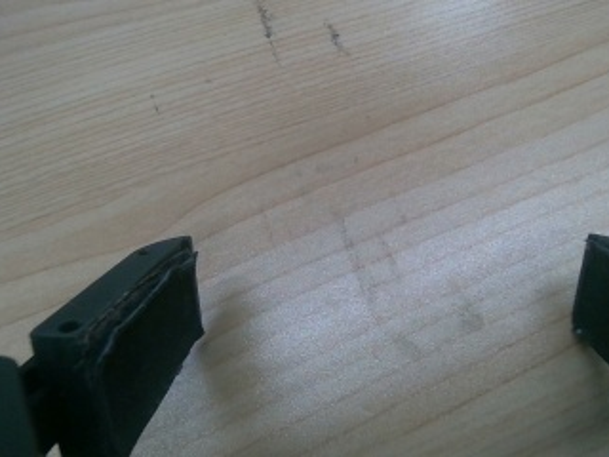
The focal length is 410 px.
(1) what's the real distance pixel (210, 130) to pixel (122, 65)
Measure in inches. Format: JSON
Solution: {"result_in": 1.8}
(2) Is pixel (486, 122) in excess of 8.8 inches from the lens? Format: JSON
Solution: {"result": false}
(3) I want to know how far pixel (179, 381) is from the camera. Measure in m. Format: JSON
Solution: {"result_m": 0.103}
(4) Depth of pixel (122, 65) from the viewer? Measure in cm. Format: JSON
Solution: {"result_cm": 14.9}
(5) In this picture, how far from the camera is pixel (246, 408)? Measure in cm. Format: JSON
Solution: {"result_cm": 9.8}
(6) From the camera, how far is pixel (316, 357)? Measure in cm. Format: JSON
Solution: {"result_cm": 10.0}
